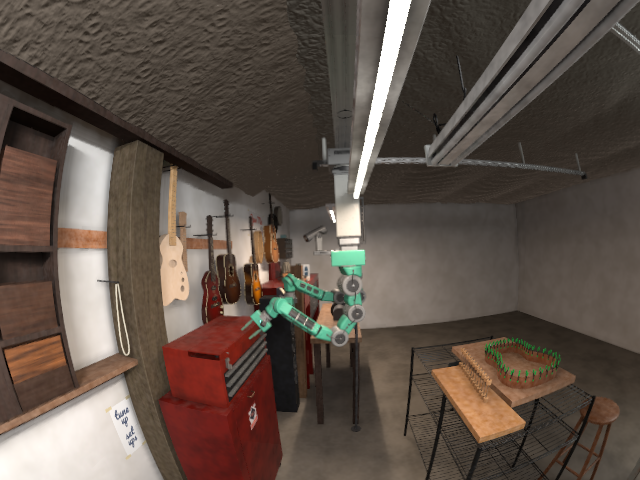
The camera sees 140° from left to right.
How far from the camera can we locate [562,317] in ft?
11.20

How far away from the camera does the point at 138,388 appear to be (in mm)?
917

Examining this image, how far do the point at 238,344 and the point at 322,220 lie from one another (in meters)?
4.50

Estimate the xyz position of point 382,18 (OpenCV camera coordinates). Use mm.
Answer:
(90, -320, 275)

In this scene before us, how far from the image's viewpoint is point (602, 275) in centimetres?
245.9

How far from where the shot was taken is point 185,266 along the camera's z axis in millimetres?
1592

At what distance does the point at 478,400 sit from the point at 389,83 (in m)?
1.38

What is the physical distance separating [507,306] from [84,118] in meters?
7.39

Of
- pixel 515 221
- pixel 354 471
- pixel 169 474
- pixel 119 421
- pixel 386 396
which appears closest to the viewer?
pixel 119 421

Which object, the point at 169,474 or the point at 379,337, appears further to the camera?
the point at 379,337

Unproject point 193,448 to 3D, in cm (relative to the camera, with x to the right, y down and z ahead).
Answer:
(-63.0, 103.9, 90.4)

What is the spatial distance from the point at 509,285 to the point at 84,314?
7.14m

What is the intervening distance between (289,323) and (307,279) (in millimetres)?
1190

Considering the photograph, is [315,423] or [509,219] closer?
[315,423]

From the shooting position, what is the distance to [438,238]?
17.502 feet

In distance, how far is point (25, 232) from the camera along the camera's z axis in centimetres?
44.3

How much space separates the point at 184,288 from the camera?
1.47m

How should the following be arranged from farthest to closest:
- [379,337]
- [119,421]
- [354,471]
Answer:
[379,337]
[354,471]
[119,421]

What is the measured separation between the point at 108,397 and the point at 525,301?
7133 mm

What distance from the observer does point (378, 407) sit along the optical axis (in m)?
2.41

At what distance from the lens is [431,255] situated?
533.7cm

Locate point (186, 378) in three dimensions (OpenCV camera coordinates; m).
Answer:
(-0.611, 0.634, 0.975)

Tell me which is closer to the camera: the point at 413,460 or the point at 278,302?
the point at 278,302
